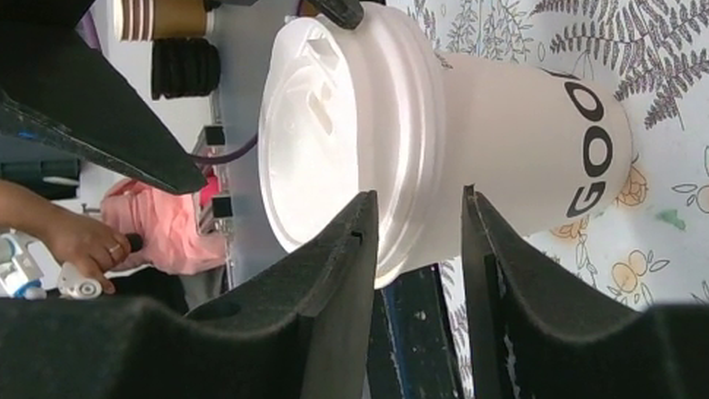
The cup at 367,110 lies roughly 3.0 cm from the fingertips.
